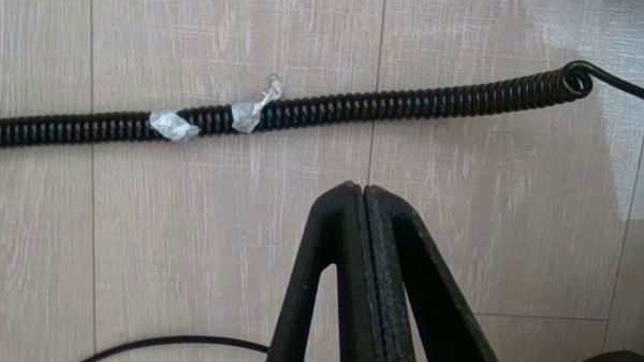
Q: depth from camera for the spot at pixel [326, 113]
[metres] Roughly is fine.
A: ~0.44 m
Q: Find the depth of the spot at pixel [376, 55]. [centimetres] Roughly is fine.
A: ~45 cm
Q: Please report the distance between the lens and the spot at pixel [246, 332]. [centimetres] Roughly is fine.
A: ~49 cm
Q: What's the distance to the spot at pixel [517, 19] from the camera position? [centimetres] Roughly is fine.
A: ~46 cm
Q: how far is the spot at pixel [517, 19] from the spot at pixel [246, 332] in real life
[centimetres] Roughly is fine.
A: ~28 cm
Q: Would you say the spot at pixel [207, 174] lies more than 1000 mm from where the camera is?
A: no
